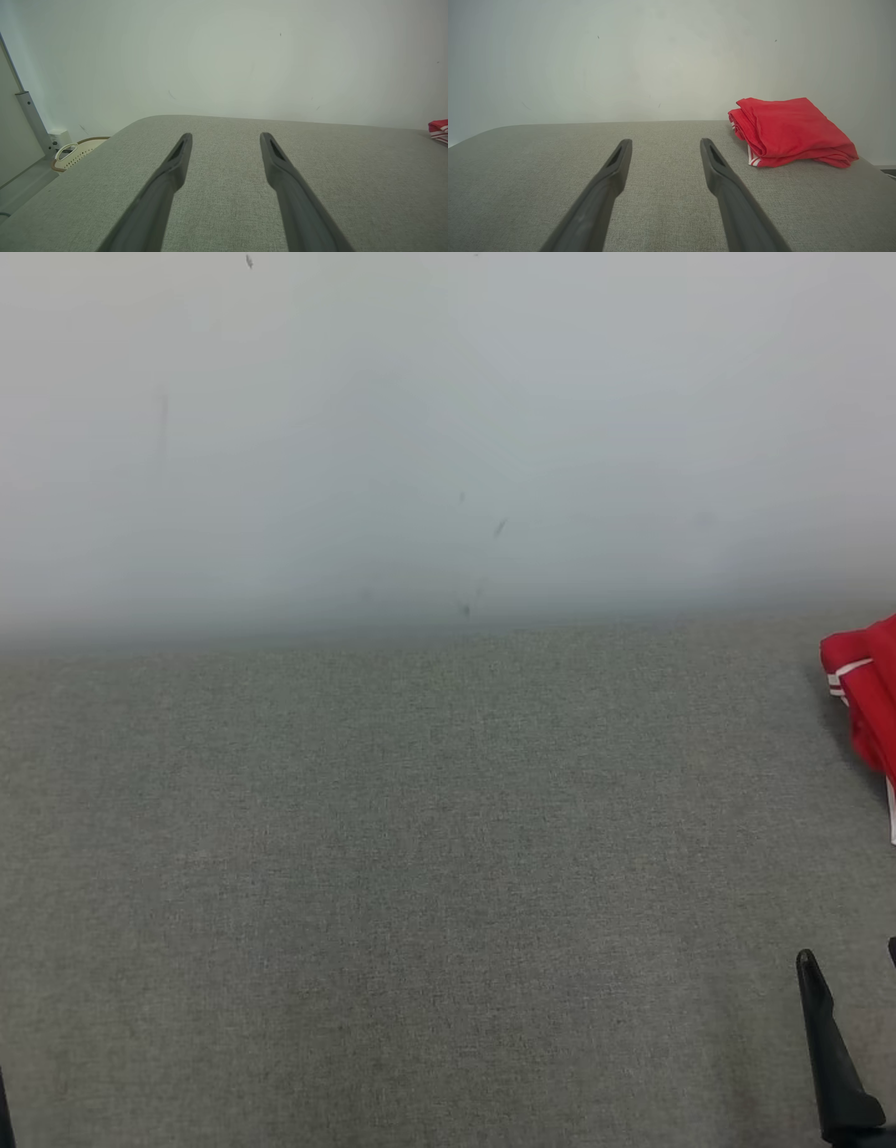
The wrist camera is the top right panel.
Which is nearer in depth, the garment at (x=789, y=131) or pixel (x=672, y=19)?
The garment at (x=789, y=131).
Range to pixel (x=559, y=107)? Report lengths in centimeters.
About 66.8 cm.
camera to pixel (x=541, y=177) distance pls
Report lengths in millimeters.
About 282 mm.
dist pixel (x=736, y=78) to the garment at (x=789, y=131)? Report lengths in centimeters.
About 33.6 cm.
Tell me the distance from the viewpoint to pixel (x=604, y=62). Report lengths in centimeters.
About 57.7 cm.
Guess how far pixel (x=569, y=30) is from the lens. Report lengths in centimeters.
About 54.2 cm.
